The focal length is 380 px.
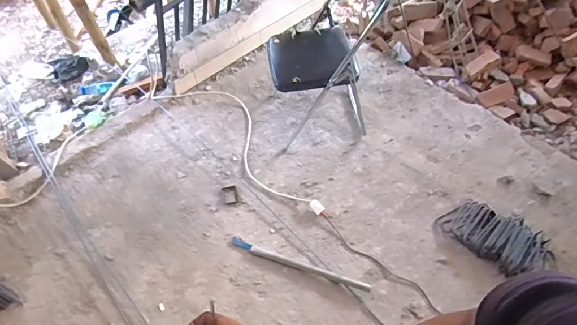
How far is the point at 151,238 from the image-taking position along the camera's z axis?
1577mm

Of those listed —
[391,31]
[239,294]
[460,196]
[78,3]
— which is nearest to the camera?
[239,294]

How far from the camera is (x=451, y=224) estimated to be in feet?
5.096

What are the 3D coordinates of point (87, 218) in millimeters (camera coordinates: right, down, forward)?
(-882, 243, 1630)

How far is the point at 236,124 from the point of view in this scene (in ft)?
6.306

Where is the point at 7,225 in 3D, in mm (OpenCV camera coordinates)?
(-1229, 272, 1613)

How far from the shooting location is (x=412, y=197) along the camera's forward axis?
65.82 inches

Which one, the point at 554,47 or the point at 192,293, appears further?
the point at 554,47

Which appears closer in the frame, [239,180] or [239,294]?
[239,294]

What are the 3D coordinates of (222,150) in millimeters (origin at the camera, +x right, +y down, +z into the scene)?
(-321, -57, 1821)

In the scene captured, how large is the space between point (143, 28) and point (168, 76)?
36.32 inches

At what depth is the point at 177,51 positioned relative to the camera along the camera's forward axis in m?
1.858

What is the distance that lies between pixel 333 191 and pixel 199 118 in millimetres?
801

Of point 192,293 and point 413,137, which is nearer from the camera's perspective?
point 192,293

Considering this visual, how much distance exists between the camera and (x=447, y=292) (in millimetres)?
1430

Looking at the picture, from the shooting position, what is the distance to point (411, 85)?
204.6 cm

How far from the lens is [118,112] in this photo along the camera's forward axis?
202.4cm

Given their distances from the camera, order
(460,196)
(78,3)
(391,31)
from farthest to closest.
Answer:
(391,31)
(78,3)
(460,196)

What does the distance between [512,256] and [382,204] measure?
0.489 metres

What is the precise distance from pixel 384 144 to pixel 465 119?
1.411 feet

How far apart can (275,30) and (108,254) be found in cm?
146.9

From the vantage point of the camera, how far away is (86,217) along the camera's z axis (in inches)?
64.32

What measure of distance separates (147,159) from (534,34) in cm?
206.6
